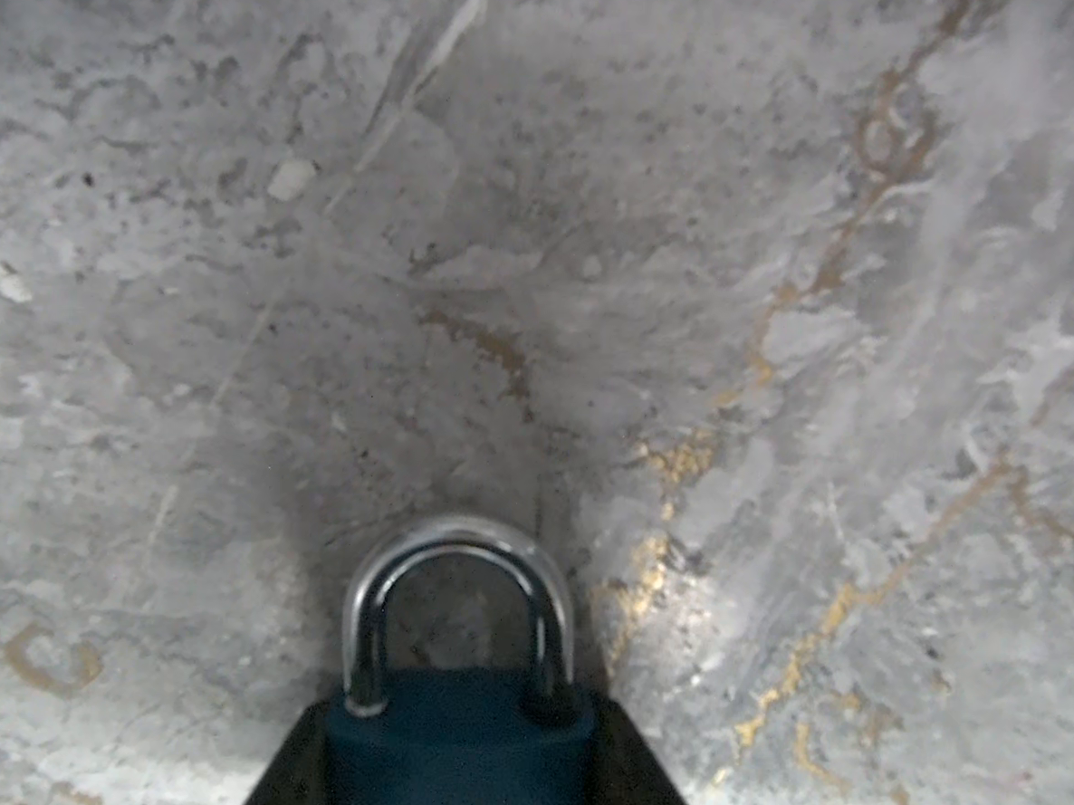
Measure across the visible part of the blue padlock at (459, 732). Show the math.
Real size ≈ 3.6 cm
Opposite edges: (327, 723), (591, 742)
Size in the image = √((591 - 327)² + (742 - 723)²) = 265 px
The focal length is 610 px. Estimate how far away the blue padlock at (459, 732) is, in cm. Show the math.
Depth = focal length · real size / size in the image = 610 · 3.6 / 265 = 8.3 cm
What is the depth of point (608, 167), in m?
0.076
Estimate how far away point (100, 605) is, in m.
0.091
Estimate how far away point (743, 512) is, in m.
0.087
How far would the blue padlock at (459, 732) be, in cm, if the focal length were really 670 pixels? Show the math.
Depth = focal length · real size / size in the image = 670 · 3.6 / 265 = 9.1 cm
